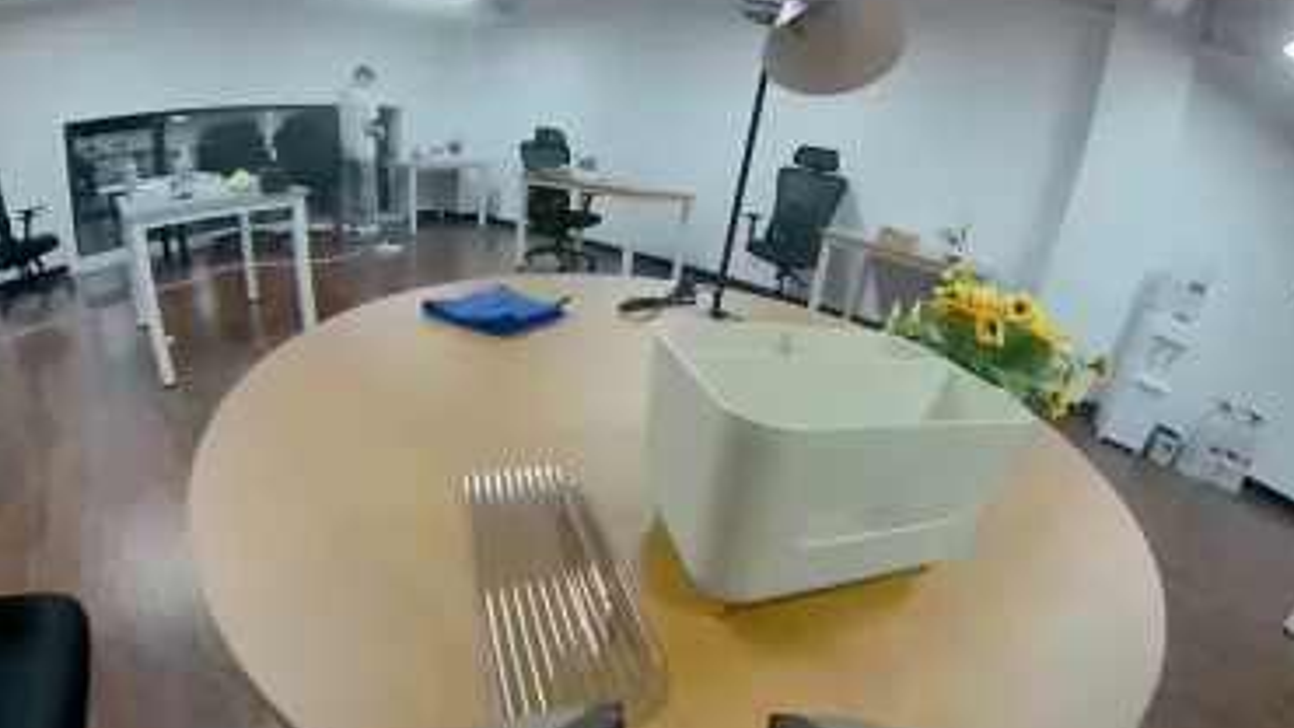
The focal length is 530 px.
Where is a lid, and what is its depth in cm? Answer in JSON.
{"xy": [550, 589], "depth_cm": 27.9}
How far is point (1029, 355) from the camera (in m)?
0.470
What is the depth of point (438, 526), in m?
0.304
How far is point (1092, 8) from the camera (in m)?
2.296
